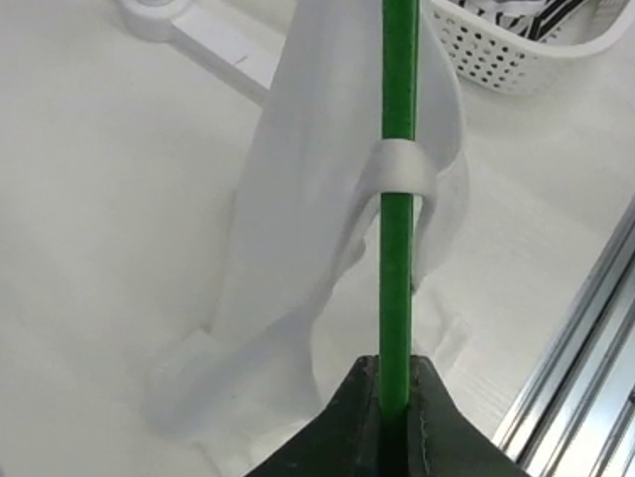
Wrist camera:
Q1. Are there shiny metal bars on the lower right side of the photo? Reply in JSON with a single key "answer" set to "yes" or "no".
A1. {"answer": "yes"}

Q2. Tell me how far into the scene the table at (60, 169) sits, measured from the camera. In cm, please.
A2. Approx. 50.0 cm.

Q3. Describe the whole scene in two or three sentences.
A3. A dark gripper at the bottom edge lines up with a long green stick that runs up the photo, and a thin white piece of material is looped around the stick. Below is a pale surface with a white perforated basket holding black-and-white striped contents at the top right. Shiny metal bars run diagonally along the lower right, and part of a white object is visible at the top left.

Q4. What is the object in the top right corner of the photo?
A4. A white basket with holes

